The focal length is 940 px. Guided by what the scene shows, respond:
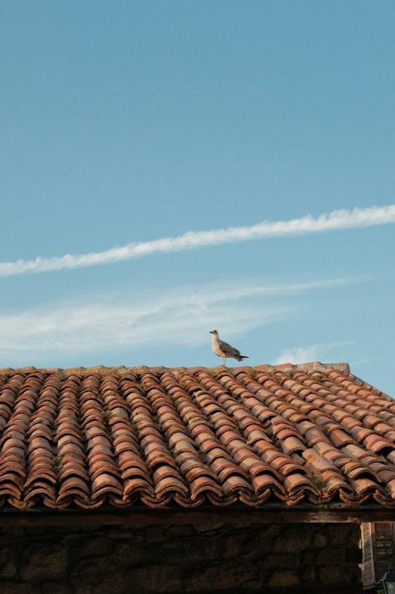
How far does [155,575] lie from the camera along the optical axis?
5640 millimetres

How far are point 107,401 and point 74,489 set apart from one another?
101 inches

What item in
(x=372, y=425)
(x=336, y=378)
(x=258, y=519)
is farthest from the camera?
(x=336, y=378)

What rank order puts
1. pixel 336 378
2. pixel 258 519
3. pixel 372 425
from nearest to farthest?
1. pixel 258 519
2. pixel 372 425
3. pixel 336 378

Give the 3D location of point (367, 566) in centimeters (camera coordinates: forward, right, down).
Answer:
(2507, 459, 730)

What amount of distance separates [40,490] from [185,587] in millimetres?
1253

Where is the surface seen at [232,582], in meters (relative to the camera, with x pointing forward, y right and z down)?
(5.70, 0.21, 1.75)

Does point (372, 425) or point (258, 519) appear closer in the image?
point (258, 519)

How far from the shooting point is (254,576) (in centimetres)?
573

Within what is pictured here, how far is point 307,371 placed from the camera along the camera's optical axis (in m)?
8.67

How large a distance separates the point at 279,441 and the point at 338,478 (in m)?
0.95

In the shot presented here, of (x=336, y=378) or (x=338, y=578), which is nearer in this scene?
(x=338, y=578)

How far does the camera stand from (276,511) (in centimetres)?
513

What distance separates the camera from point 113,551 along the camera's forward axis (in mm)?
5673

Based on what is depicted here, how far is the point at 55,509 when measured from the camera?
16.3ft

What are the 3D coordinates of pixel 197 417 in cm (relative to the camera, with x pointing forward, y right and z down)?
(683, 0, 88)

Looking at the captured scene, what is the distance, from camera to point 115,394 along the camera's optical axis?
25.7ft

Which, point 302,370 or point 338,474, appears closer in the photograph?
point 338,474

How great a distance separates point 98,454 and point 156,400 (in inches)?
74.3

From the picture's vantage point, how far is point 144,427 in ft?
21.4

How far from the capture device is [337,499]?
5.22 m

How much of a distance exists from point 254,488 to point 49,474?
1133 mm

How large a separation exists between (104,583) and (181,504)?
0.97 meters
